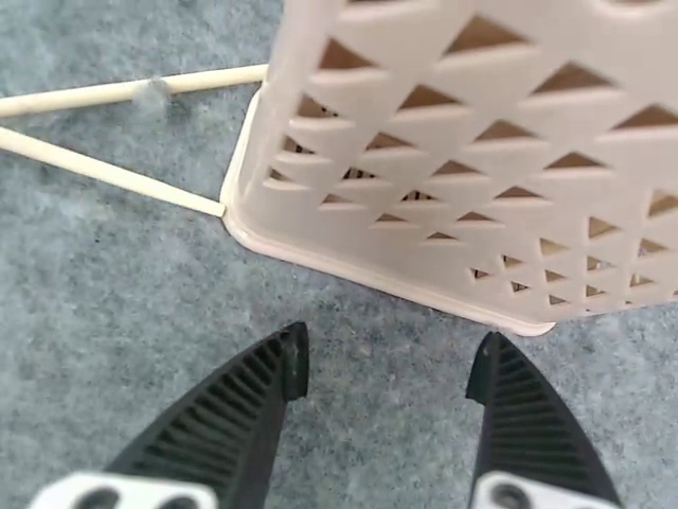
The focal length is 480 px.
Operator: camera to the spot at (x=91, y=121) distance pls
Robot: ~15.6 centimeters
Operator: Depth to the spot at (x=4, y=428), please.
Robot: ~12.7 centimeters
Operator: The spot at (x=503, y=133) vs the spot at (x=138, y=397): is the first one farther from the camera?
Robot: no
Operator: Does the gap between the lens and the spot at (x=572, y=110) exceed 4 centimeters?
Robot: yes
